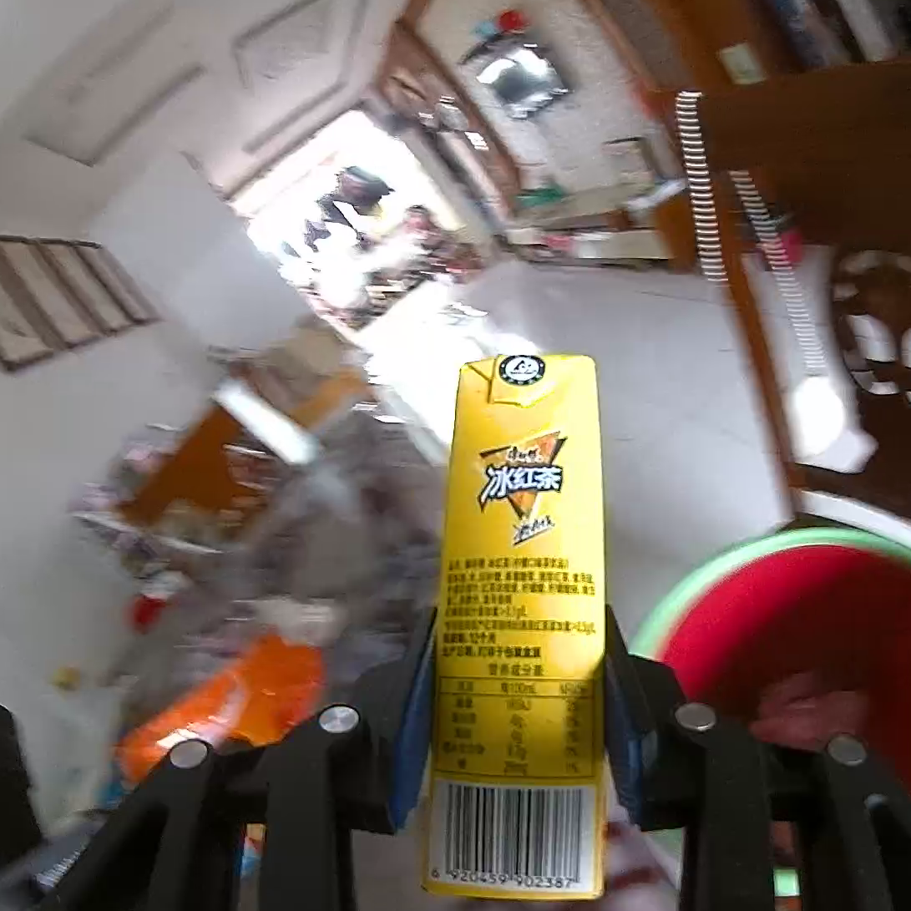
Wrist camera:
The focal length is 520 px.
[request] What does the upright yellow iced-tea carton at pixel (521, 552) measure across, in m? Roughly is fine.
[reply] 0.04 metres
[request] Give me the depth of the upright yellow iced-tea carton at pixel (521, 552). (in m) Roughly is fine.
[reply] 0.11 metres
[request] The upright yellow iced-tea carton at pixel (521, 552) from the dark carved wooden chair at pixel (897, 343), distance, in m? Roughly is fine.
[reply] 0.45 metres
